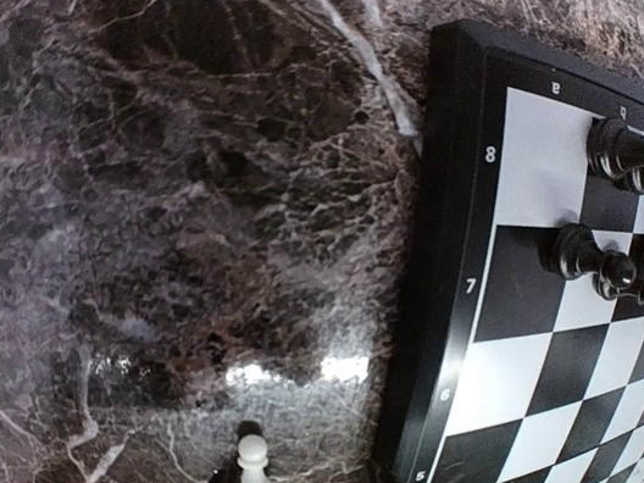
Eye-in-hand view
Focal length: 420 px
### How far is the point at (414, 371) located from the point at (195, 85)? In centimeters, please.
Roughly 8.7 centimeters in a straight line.

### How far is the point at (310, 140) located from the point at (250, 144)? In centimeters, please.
Roughly 1.4 centimeters in a straight line.

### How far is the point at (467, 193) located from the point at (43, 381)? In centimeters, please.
Roughly 11.9 centimeters in a straight line.

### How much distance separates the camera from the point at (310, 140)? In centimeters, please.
Depth: 9.5 centimeters.

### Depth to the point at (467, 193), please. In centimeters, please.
I'd say 9.1 centimeters.

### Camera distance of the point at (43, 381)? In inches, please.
3.6 inches.

